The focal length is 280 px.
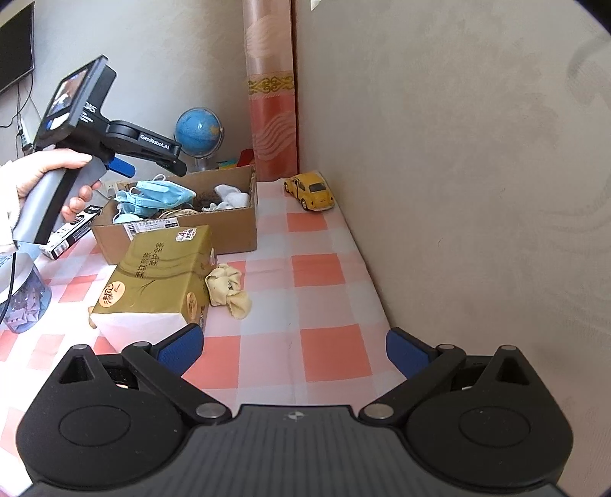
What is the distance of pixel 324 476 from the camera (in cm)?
3.7

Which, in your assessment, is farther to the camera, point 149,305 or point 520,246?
point 149,305

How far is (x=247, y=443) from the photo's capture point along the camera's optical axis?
0.045 meters

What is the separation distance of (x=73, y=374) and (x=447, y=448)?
9.7cm

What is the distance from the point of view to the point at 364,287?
0.299 m

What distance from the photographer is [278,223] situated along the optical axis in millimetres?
412

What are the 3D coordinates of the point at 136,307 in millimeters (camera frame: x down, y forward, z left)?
(37, 205, 131)

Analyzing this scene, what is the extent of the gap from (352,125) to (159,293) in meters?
0.298

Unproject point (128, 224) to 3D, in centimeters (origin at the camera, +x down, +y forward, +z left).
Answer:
(-4.7, 30.8, 20.8)

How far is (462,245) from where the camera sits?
0.493 ft

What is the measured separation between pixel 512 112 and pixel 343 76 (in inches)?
12.01

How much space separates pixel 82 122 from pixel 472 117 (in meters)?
0.297

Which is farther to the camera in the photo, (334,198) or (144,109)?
(144,109)

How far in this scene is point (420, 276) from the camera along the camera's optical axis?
0.208 meters

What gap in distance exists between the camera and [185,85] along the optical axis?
1027 millimetres

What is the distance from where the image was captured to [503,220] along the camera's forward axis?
0.112m

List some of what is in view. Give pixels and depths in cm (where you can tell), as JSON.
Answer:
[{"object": "pale yellow cloth", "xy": [227, 289], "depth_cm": 27.3}, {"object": "gold tissue pack", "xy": [160, 275], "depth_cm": 23.3}, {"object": "yellow toy car", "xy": [311, 191], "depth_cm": 42.7}, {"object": "box", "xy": [233, 229], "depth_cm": 33.3}, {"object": "black-and-white carton", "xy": [73, 231], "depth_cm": 40.6}, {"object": "blue tin", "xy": [23, 298]}]

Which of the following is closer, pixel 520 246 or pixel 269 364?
pixel 520 246
